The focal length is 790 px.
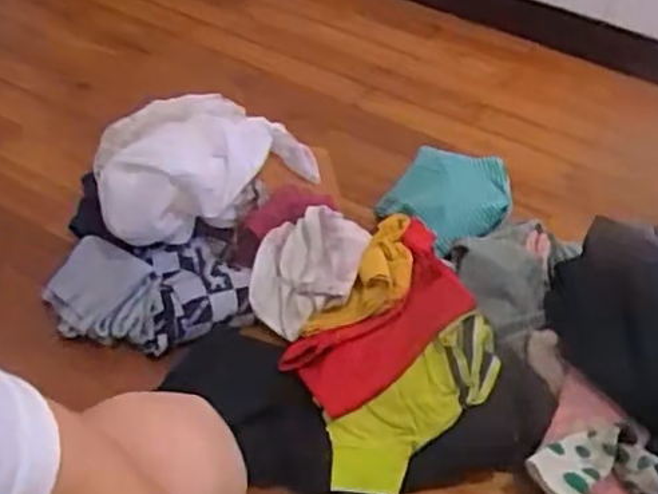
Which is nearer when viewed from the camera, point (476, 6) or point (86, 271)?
point (86, 271)

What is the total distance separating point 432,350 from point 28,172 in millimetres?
762

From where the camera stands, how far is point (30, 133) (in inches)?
54.42

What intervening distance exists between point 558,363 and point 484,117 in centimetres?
69.8

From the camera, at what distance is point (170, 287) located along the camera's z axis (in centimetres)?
105.5

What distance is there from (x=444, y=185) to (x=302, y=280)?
308 mm

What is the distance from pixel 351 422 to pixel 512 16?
1.20 m

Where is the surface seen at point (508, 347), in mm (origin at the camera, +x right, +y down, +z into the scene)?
(231, 129, 1021)

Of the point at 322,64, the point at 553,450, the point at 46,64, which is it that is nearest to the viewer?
the point at 553,450

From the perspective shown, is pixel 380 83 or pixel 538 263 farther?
pixel 380 83

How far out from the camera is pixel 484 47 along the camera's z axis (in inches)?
69.88

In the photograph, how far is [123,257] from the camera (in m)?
1.12

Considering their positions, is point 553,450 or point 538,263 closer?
point 553,450

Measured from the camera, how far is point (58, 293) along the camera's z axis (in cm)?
110.6

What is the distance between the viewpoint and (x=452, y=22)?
1868 millimetres

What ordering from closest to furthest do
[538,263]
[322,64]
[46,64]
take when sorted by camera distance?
[538,263], [46,64], [322,64]

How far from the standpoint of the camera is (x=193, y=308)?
1.05m

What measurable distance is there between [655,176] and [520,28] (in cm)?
52.4

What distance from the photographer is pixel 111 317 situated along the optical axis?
1.04m

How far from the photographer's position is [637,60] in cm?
169.0

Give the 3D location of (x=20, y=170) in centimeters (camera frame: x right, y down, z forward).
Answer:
(-51.5, -12.7, 132.5)

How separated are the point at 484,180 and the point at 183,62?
0.67m

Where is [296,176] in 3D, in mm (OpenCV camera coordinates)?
(-49, -107, 1192)
